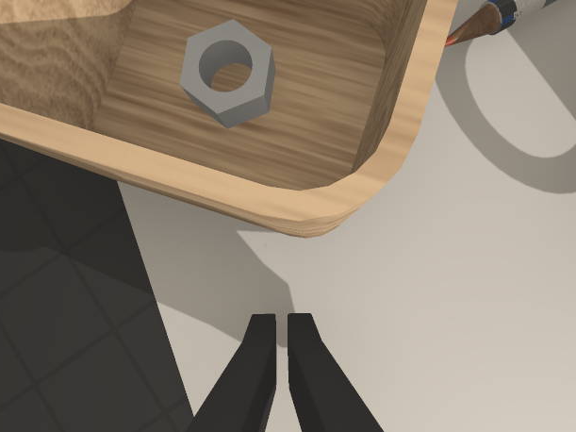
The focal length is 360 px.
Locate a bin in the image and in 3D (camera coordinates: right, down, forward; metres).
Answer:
(142, 102), at (-0.061, -0.048, 0.154)

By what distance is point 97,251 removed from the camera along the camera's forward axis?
0.507 ft

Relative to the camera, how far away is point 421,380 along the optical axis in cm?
14.0

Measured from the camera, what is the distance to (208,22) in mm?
156

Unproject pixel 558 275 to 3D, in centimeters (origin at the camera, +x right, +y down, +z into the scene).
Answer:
(10.5, 2.3, 14.1)

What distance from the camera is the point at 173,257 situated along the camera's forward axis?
0.150 metres

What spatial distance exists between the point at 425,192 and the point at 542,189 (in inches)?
1.79

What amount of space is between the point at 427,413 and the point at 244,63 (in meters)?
0.157

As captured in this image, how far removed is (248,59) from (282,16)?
27mm

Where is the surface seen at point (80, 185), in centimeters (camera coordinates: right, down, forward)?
(-9.0, -1.3, 15.8)

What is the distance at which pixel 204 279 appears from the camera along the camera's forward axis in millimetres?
149

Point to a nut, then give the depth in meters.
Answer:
(219, 55), 0.145 meters

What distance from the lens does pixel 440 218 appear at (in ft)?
0.477

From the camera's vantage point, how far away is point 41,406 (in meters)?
0.150

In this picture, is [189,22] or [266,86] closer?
[266,86]

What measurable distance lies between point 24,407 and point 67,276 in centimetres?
5.6

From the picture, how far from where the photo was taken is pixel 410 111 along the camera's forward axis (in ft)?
0.197
